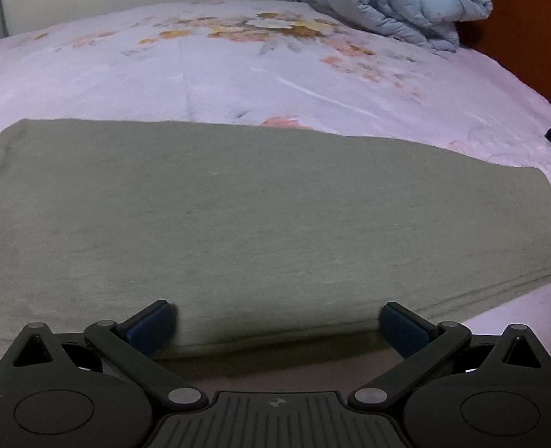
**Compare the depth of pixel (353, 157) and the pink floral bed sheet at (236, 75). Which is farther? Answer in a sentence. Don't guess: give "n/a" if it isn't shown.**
That would be the pink floral bed sheet at (236, 75).

